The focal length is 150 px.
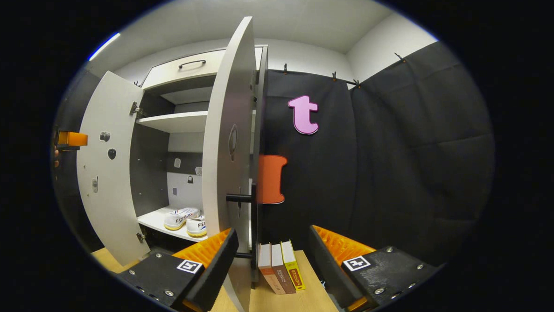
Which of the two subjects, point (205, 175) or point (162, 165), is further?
point (162, 165)

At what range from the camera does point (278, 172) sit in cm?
82.8

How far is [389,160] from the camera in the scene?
0.675m

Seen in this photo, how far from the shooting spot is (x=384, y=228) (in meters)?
0.584

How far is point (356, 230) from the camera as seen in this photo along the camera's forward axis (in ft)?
2.465

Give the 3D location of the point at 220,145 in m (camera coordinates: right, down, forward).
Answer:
(-0.052, -0.011, 0.131)

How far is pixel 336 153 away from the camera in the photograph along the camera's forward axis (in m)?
0.835

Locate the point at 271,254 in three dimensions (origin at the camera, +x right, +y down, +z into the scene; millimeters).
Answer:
(-16, 421, 444)

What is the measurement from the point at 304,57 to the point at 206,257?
6.488 feet

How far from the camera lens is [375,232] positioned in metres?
0.627

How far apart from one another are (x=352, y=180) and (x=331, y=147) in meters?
0.264

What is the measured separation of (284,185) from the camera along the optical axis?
2.640 feet

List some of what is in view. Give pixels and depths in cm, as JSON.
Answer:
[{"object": "bar handle", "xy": [240, 199], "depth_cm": 15.1}]

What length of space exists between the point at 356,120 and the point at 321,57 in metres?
1.216

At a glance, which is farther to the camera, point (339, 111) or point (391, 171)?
point (339, 111)

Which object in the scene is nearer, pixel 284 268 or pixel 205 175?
pixel 205 175

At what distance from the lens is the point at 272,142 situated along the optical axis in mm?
831

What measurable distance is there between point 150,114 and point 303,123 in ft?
2.668
